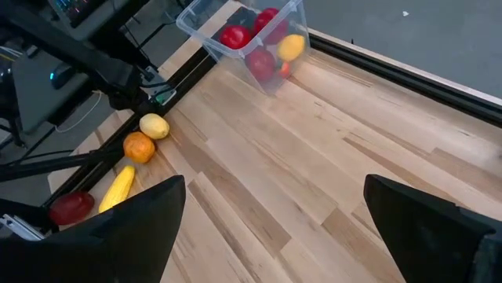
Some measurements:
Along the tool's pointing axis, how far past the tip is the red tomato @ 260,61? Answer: About 15.4 in
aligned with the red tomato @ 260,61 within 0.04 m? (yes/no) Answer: Yes
